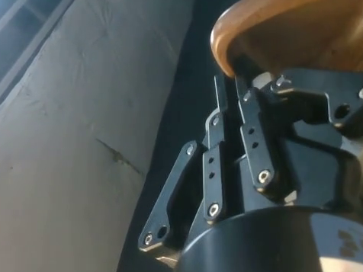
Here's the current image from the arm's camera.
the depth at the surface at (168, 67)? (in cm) Approx. 293 centimeters
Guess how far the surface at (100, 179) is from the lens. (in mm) Approx. 2191 millimeters
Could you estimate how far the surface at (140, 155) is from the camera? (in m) Approx. 2.45 meters
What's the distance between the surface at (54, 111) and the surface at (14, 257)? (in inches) Approx. 27 inches
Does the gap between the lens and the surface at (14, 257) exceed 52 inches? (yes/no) Yes
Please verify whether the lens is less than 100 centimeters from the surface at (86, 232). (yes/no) No
